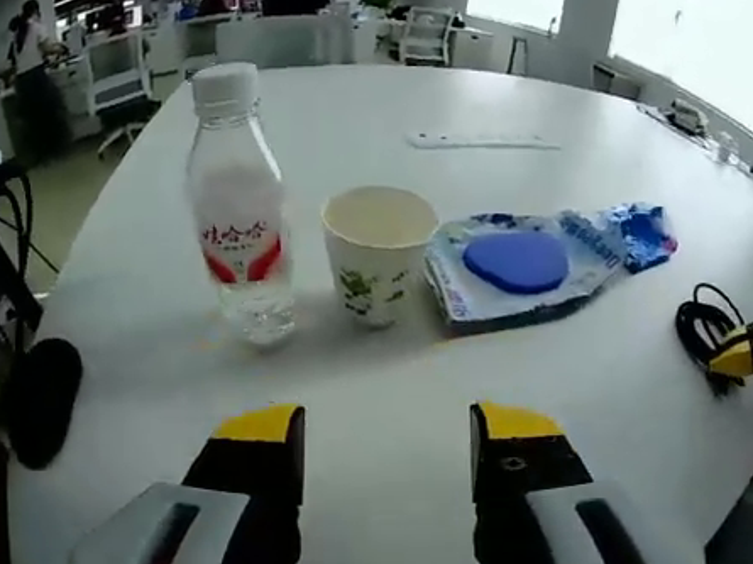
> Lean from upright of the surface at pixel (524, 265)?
90 deg
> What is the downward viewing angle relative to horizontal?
45 deg
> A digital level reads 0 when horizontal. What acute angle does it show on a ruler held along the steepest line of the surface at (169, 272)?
0 deg
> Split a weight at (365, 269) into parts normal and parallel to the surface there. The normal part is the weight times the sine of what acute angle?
3 deg
